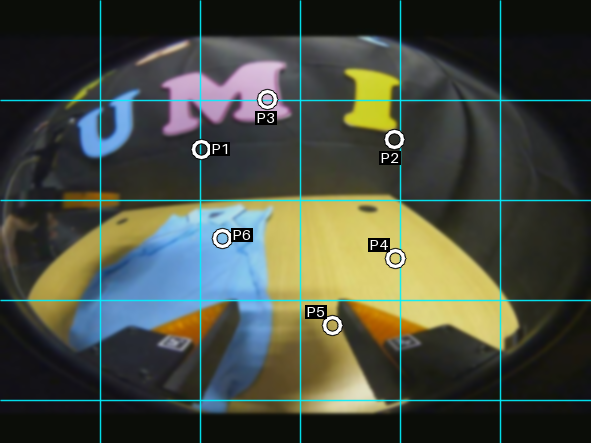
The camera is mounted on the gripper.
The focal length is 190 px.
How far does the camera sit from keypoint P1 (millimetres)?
485 mm
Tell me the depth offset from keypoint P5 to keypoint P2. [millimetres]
297 mm
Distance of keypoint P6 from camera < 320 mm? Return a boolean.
false
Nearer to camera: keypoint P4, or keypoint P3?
keypoint P4
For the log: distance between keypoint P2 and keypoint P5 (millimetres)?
618 mm
